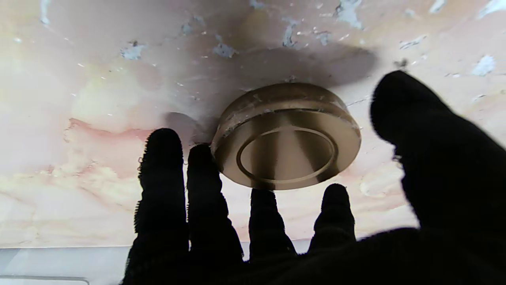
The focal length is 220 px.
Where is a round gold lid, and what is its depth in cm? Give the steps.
Location: (286, 136)
Edges: (211, 152), (355, 121)
Size in pixels = sqrt((355 - 211)^2 + (152 - 121)^2) = 147 px
True size: about 7.2 cm
Depth = focal length * true size / size in pixels = 220 * 7.2 / 147 = 10.8 cm
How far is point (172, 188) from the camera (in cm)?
9.7
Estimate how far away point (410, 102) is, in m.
0.071
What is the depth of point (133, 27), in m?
0.085
